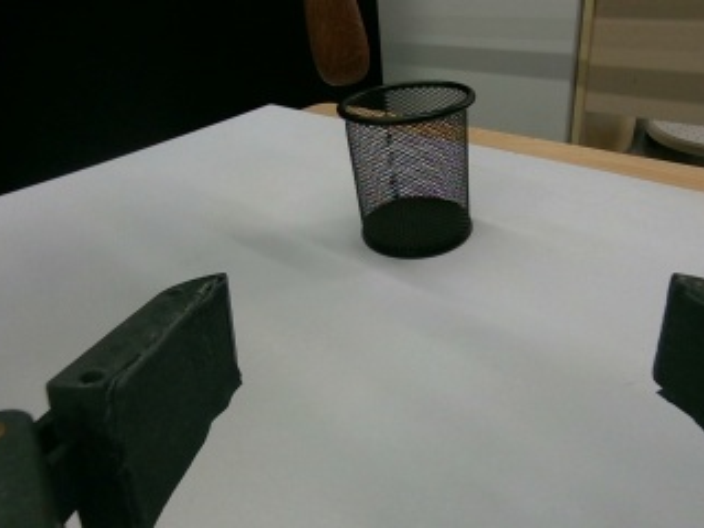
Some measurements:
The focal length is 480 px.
wondering how long the pen cup is
Answer in a sentence.
=> I make the pen cup about 12.4 cm.
How about the pen cup, does it exceed 3 cm across? Reply YES or NO.
=> YES
